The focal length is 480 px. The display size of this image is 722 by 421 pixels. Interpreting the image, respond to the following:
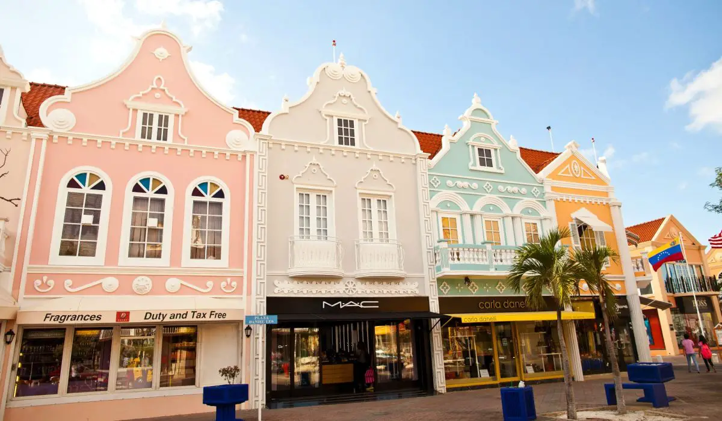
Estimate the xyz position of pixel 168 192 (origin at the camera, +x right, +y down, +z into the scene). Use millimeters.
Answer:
(-5506, -526, 13773)

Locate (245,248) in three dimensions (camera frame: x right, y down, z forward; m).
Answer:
(-3.37, 1.11, 13.99)

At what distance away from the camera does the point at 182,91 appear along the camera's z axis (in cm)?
1473

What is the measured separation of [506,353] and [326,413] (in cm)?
777

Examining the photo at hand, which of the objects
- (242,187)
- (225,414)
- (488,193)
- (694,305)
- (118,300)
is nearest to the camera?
(225,414)

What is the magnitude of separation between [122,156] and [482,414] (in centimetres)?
1166

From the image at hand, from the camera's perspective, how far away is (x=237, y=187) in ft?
47.6

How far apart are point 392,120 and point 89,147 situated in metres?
9.64

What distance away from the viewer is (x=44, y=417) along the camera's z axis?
11.4 metres

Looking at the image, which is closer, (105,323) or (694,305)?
(105,323)

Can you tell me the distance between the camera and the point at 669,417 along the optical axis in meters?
9.93

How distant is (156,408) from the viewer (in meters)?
12.4

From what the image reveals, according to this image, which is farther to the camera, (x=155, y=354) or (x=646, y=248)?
(x=646, y=248)

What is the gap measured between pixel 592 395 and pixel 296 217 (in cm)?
1003

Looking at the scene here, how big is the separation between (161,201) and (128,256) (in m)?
1.77

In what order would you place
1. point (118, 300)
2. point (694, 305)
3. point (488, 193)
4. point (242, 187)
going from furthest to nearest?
1. point (694, 305)
2. point (488, 193)
3. point (242, 187)
4. point (118, 300)

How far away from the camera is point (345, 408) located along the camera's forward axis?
497 inches

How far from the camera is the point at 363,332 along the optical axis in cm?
1552

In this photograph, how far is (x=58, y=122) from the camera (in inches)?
517

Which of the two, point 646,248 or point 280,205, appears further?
point 646,248

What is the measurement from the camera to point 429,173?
1736 centimetres

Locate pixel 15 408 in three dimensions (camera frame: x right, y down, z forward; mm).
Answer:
(-8095, 4651, 11281)

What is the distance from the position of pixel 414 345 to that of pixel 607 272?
9.10 metres
